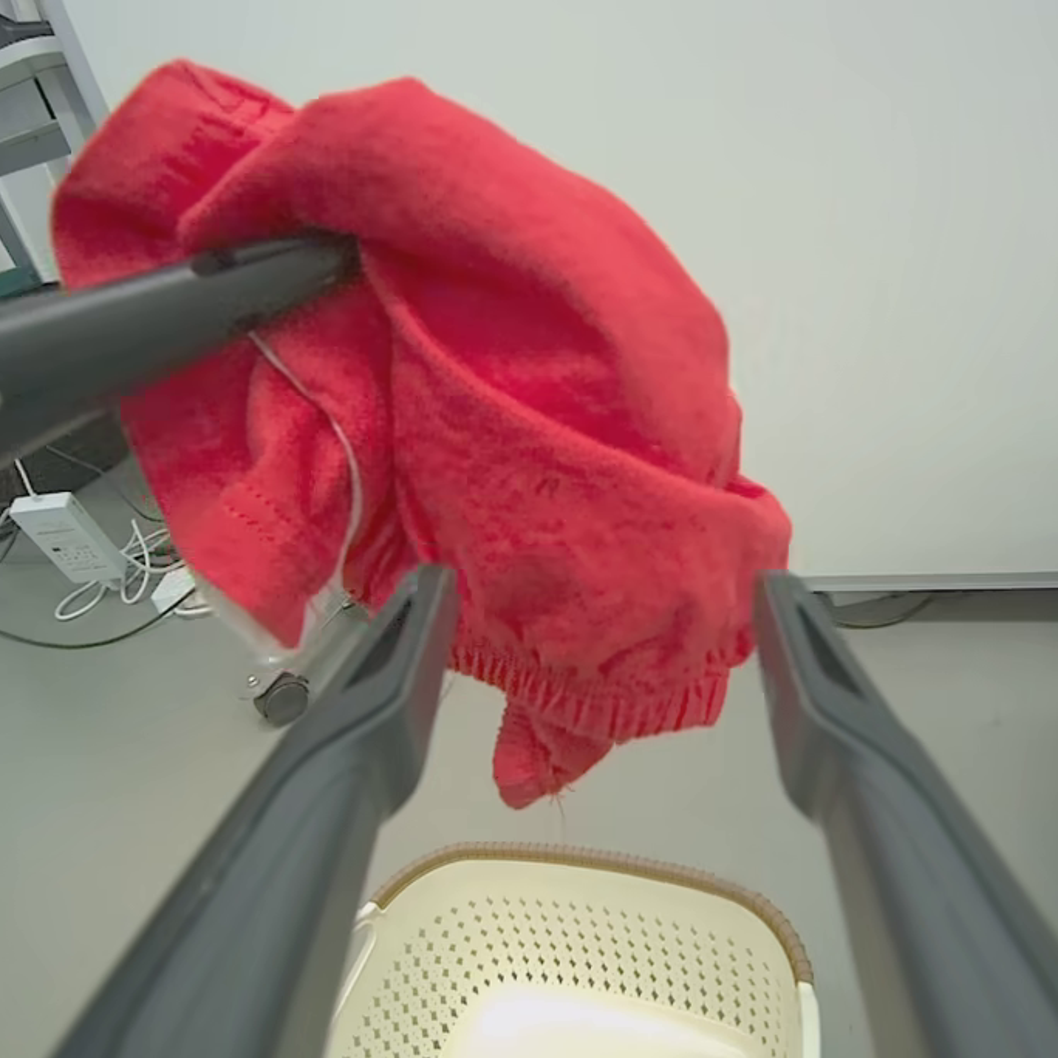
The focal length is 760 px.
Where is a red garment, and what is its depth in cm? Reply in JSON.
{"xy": [509, 365], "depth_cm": 13.4}
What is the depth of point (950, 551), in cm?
77.6
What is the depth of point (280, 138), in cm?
11.8
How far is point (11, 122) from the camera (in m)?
0.878
